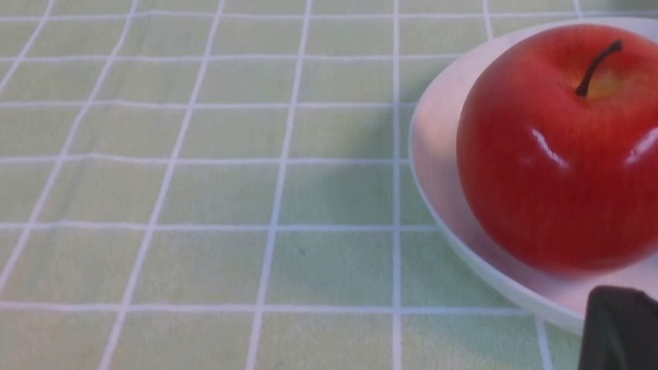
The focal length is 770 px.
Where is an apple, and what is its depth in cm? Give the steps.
Location: (586, 151)
Edge pixels: (531, 36), (642, 258)
Size in pixels = √((642 - 531)² + (258 - 36)²) = 248 px
True size ≈ 7.9 cm
Distance from the camera = focal length × true size / size in pixels = 770 × 7.9 / 248 = 24.5 cm
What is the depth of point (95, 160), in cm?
33.6
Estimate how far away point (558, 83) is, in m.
0.24
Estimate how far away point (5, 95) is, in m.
0.38
